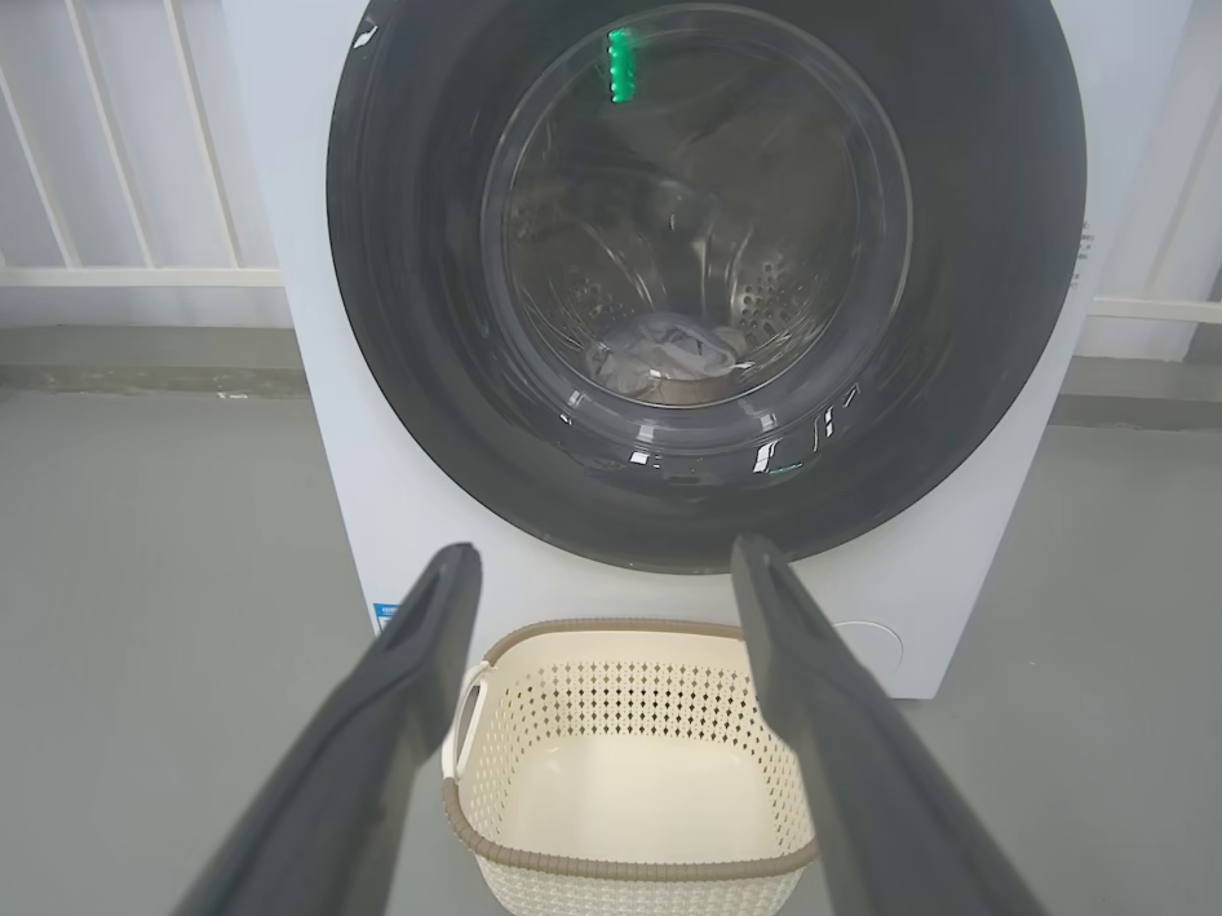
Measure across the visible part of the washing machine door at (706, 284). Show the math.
Physical size ≈ 46.0 cm
Endpoints: (339, 284), (1066, 284)
Size in pixels = 1066 - 339 = 727 px
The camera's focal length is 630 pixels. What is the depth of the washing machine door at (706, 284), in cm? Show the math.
Distance from the camera = focal length * physical size / size in pixels = 630 * 46.0 / 727 = 39.9 cm
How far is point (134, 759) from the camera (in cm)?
56.9
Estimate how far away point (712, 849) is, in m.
0.52
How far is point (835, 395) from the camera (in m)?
0.47
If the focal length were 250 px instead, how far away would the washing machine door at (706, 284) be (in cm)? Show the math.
Distance from the camera = focal length * physical size / size in pixels = 250 * 46.0 / 727 = 15.8 cm
